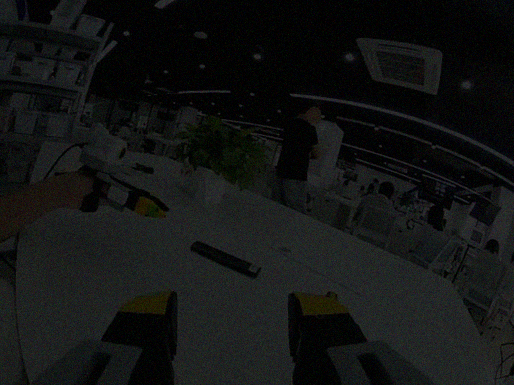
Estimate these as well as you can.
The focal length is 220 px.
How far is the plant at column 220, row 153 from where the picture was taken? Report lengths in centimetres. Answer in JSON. {"value_cm": 76.5}
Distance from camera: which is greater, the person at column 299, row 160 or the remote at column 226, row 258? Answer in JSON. {"value": "person"}
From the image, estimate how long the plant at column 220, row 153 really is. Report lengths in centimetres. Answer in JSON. {"value_cm": 35.4}
